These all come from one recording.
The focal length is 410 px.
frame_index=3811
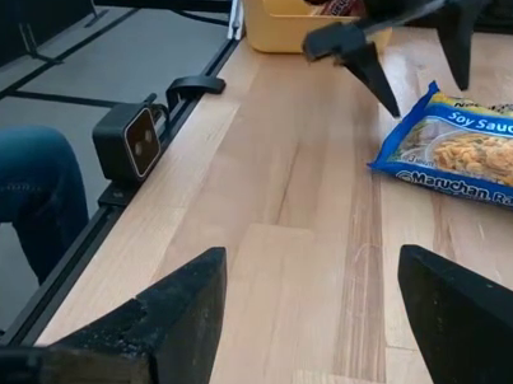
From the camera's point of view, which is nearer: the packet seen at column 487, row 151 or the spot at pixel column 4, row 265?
the packet seen at column 487, row 151
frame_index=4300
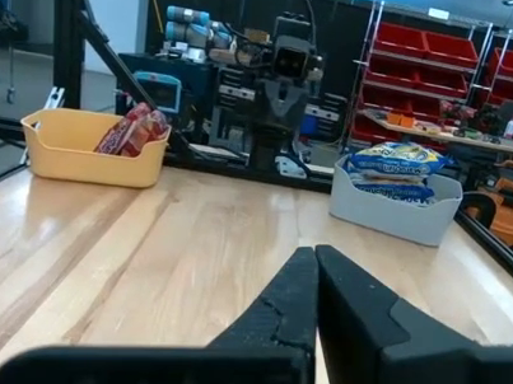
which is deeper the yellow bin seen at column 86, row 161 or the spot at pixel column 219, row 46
the spot at pixel column 219, row 46
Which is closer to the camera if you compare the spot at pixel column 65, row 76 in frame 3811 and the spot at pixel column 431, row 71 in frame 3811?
the spot at pixel column 431, row 71 in frame 3811
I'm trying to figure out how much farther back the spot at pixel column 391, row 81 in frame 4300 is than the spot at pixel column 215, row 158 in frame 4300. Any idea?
about 3147mm
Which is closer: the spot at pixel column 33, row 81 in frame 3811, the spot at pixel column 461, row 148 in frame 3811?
the spot at pixel column 461, row 148 in frame 3811
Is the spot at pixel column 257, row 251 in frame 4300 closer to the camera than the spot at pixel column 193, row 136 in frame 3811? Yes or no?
no
